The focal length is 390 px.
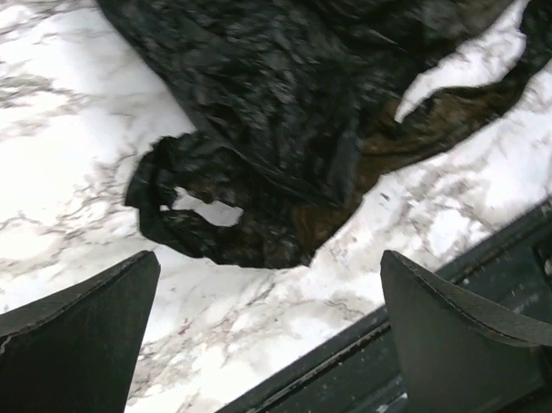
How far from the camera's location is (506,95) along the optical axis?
221 mm

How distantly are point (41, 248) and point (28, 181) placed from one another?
5.1cm

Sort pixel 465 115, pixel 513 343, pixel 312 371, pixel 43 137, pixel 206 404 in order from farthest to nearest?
pixel 312 371 → pixel 206 404 → pixel 43 137 → pixel 465 115 → pixel 513 343

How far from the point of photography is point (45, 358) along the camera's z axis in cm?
7.9

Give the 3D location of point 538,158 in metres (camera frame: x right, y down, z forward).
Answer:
(0.306, -0.056, 0.445)

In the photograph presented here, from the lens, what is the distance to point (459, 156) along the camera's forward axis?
0.412m

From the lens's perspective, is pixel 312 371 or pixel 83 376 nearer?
pixel 83 376

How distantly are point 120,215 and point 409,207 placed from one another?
0.883 feet

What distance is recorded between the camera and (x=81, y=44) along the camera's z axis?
313 millimetres

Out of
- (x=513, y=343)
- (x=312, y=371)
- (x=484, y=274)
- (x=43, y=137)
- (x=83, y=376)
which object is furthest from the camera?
(x=484, y=274)

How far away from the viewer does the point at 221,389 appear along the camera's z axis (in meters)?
0.331

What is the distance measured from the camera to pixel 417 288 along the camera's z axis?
0.106 metres

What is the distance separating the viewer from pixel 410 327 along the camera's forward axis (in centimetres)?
11.2

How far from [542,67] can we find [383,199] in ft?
0.629

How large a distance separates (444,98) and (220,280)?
0.221 m

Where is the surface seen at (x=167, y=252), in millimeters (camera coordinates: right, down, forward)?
(-88, 38, 324)

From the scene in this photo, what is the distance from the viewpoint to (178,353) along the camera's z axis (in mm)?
323

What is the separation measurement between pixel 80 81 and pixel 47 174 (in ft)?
0.255

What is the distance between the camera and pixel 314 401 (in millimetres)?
353

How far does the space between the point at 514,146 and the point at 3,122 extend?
0.493 m

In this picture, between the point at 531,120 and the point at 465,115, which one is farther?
the point at 531,120

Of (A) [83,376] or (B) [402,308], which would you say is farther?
(B) [402,308]

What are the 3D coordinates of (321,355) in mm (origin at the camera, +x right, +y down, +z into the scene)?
(42, 137, 358)
